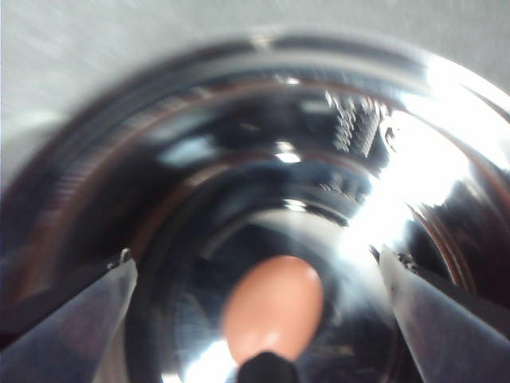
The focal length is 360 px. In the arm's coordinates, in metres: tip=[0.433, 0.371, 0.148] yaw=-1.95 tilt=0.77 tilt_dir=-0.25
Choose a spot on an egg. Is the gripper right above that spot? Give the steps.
Egg: at (273, 307)
Spot straight below the gripper: (269, 275)
Error right in the image ≈ 0.003 m
Error up in the image ≈ -0.015 m
Image right, in the arm's axes = (cos(yaw), sin(yaw)) = (cos(-1.95), sin(-1.95)) = (-0.370, -0.929)
Image up, in the arm's axes = (-sin(yaw), cos(yaw)) = (0.929, -0.370)
Move = error right × image right + error up × image up = 0.003 × (-0.370, -0.929) + (-0.015) × (0.929, -0.370) = (-0.015, 0.003) m
New position = tip + move = (0.433, 0.371) + (-0.015, 0.003) = (0.418, 0.374) m
Distance to move = √((-0.015)² + 0.003²) = 0.015 m
Lined up (within 0.02 m)? 0.015 < 0.02, so yes
